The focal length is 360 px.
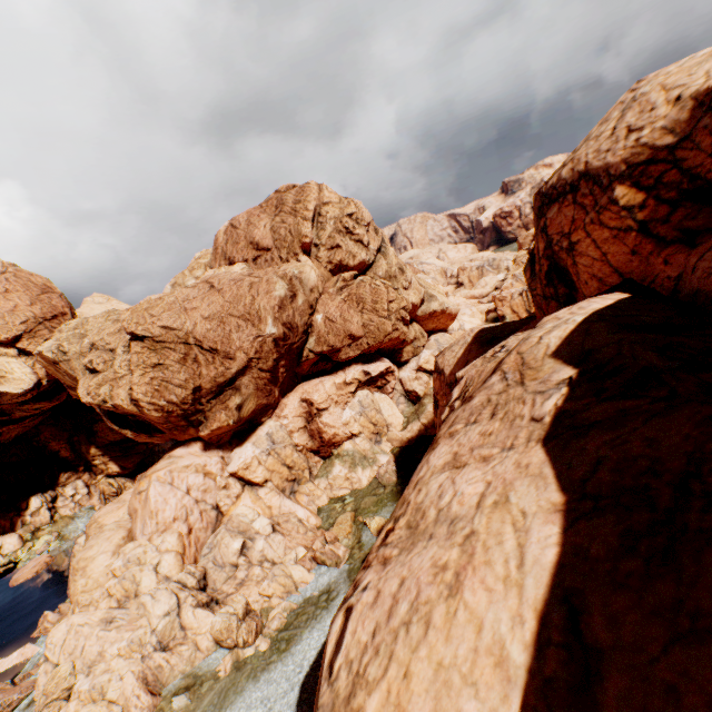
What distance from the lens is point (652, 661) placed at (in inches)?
160

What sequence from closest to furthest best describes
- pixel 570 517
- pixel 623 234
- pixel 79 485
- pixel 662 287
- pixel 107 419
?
pixel 570 517 → pixel 662 287 → pixel 623 234 → pixel 107 419 → pixel 79 485

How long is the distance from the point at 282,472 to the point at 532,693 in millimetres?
34714

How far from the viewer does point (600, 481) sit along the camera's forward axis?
579 cm

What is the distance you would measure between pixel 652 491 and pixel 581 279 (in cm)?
1073

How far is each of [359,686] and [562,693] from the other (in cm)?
316

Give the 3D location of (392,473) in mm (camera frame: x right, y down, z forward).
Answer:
(3777, 12260, 37188)

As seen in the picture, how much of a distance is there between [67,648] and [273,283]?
99.6 ft

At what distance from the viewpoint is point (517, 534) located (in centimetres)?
598

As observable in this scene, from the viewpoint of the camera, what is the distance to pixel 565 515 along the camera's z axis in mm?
5711

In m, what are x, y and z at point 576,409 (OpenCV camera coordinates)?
(4.45, 1.09, 7.18)

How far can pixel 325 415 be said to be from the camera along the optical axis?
131 feet

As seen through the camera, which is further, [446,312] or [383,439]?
[446,312]

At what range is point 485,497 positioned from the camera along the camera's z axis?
705 cm

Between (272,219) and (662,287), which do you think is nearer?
(662,287)

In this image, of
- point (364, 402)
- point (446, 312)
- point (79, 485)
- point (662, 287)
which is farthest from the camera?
point (79, 485)

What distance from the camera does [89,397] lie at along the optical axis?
108 ft

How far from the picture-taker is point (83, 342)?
3906 cm

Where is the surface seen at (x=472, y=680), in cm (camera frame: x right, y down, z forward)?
(163, 455, 500)

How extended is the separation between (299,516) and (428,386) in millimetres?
22333

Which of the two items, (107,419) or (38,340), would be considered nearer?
(107,419)

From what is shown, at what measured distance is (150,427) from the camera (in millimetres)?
35500

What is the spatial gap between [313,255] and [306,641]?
3855 cm
